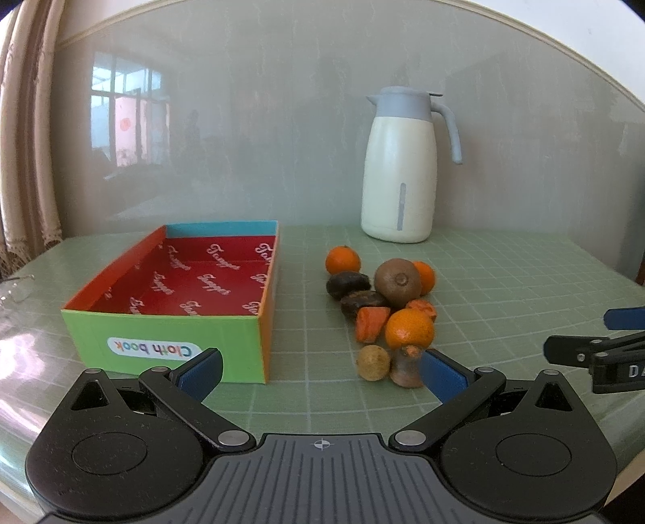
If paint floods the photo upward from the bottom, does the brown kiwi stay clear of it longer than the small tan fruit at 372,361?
yes
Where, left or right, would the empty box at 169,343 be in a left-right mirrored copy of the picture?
right
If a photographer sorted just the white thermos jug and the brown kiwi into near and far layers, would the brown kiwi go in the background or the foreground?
the foreground
